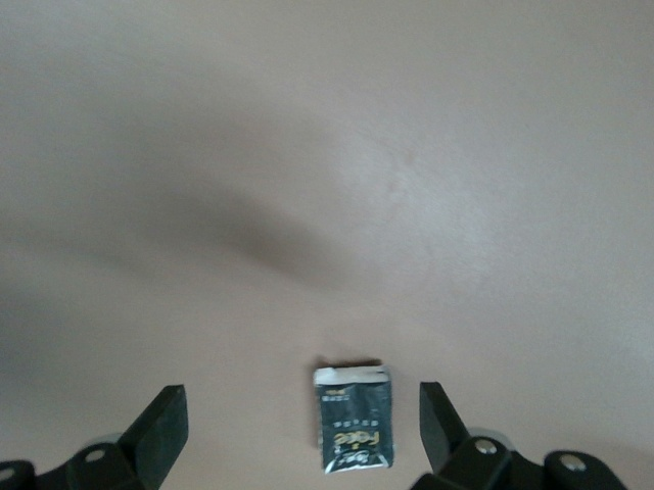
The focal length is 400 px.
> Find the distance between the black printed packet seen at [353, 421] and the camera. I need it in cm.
26.4 centimeters
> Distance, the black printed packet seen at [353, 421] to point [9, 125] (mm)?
284 millimeters
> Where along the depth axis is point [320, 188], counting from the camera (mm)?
257 millimeters
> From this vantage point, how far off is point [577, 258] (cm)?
28.1 centimeters
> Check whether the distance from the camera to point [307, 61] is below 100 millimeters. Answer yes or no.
no
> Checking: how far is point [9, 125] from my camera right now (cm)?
23.6 centimeters
